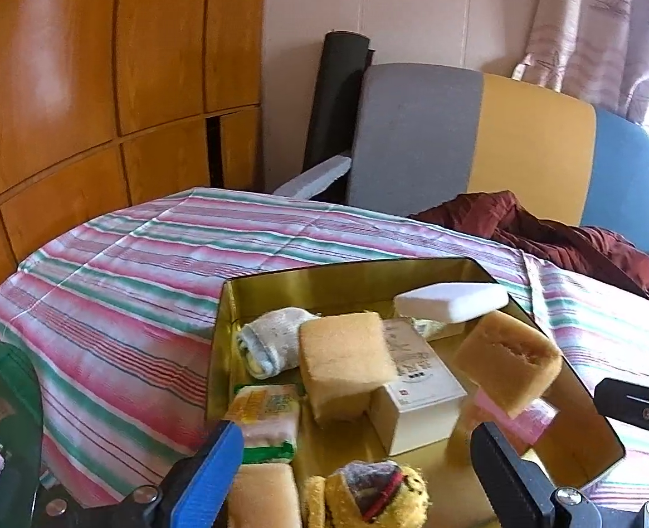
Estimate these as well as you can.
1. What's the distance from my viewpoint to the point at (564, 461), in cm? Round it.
19cm.
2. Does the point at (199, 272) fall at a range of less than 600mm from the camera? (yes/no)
Yes.
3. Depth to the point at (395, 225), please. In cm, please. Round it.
57cm.
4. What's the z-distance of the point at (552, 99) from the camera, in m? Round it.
0.81m.
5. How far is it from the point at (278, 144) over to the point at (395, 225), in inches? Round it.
42in.
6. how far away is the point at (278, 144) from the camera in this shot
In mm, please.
1477mm.
